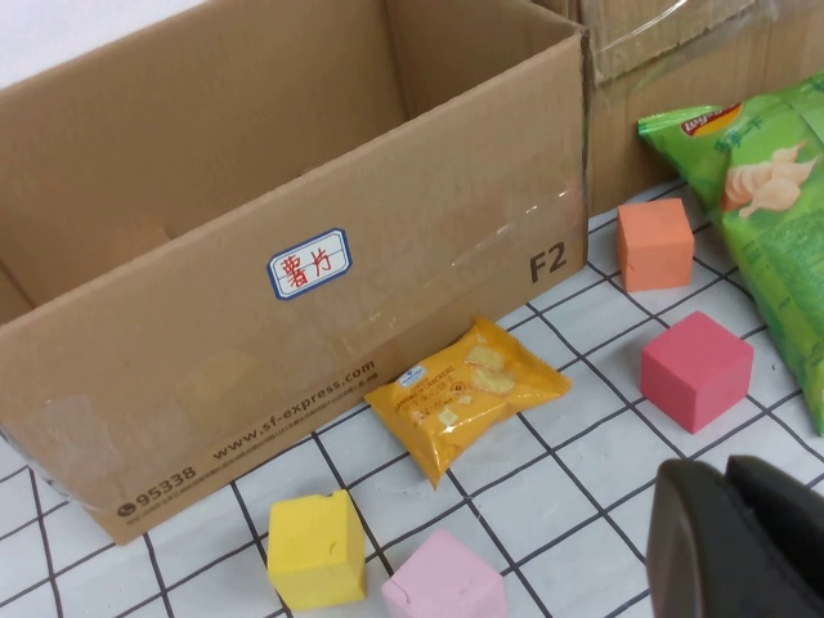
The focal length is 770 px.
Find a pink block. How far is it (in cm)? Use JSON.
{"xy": [697, 367], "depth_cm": 35.3}
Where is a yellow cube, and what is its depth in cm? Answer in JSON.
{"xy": [316, 531], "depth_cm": 33.1}
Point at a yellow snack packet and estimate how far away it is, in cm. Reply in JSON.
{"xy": [484, 379], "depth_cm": 38.5}
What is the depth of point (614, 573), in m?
0.332
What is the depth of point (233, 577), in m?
0.363
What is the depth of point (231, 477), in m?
0.397
